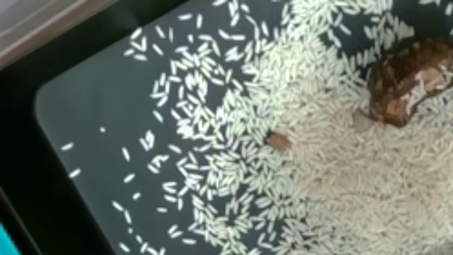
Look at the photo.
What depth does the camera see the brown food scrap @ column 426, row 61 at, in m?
The camera is 0.227 metres from the brown food scrap @ column 426, row 61.
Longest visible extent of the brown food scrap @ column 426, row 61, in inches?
It's 1.6 inches long.
